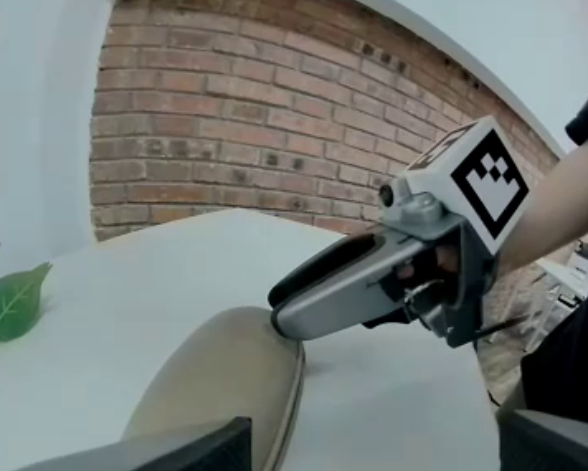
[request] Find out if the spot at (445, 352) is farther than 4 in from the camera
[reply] Yes
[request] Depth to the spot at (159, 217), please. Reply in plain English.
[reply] The camera is separated from the spot at (159, 217) by 0.73 m.
